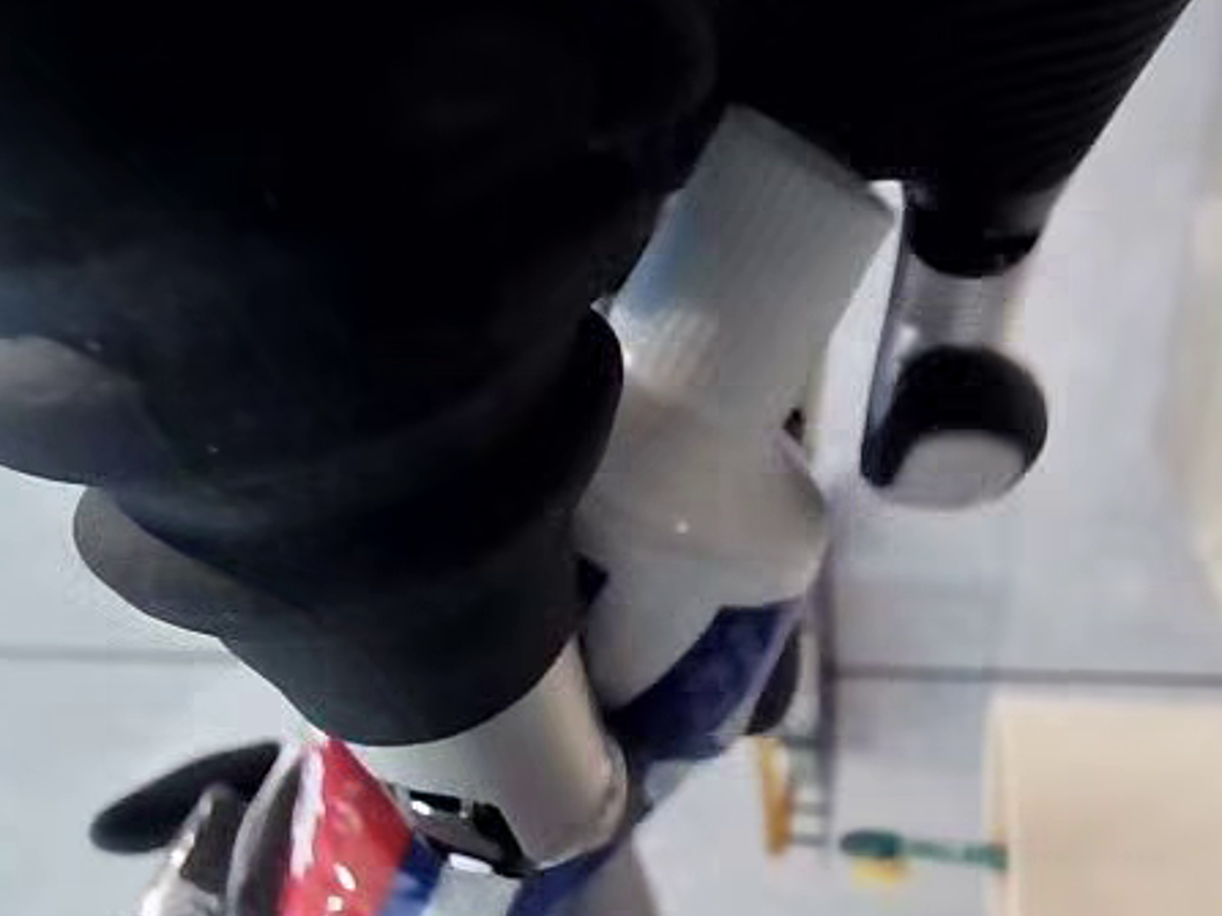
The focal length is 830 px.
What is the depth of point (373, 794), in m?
0.11
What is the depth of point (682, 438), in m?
0.09
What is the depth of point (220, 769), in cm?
19.9
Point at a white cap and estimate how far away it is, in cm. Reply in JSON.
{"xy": [747, 277], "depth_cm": 8.2}
